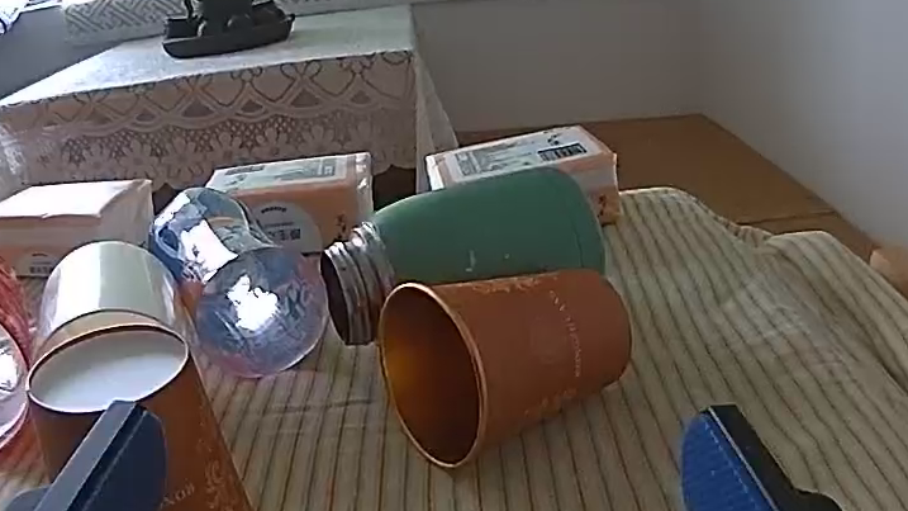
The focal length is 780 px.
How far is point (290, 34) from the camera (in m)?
1.406
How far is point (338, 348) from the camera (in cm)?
38.5
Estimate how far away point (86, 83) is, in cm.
118.9
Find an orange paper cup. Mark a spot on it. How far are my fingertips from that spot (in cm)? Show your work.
Where the fingertips would meet: at (428, 415), depth ≈ 12.9 cm
Orange paper cup: at (476, 360), depth ≈ 26.1 cm
Ahead = object depth − fingertip depth = 26.1 − 12.9 = 13.2 cm
Right of the fingertips ≈ 1.8 cm
Down from the fingertips ≈ 1.8 cm
Distance = √(ahead² + right² + down²) = √(13.2² + 1.8² + 1.8²) = 13.4 cm
